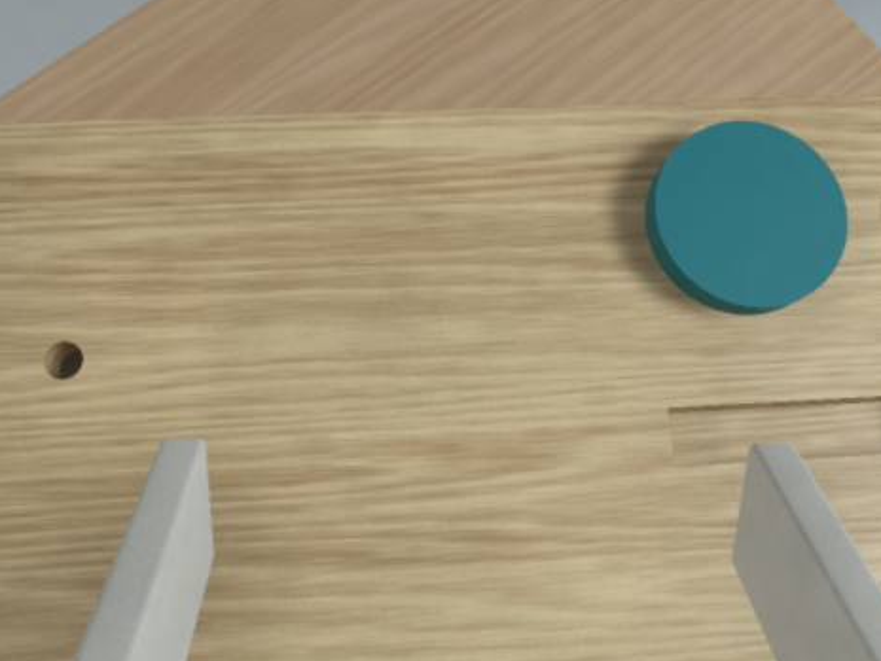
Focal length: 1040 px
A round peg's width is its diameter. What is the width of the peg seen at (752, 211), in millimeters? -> 42
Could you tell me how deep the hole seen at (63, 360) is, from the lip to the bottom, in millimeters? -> 13
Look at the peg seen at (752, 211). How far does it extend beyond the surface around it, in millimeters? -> 8
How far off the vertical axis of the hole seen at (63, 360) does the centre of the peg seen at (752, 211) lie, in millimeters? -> 148
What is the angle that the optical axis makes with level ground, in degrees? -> 77
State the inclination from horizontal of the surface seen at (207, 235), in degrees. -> 0
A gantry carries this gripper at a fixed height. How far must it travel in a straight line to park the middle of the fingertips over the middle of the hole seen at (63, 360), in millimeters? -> 81
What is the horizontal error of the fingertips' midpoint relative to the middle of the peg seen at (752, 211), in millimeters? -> 94
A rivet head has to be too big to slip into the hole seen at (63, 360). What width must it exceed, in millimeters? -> 8
